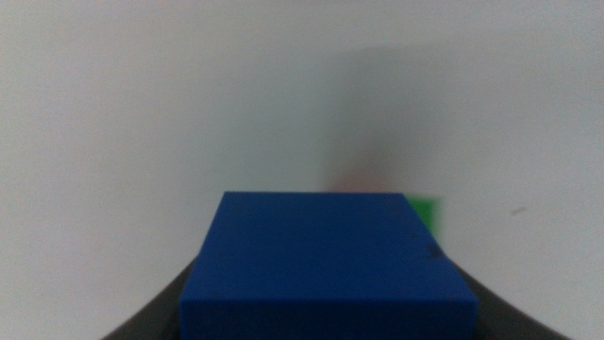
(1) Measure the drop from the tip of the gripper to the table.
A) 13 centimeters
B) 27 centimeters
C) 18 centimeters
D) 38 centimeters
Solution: C) 18 centimeters
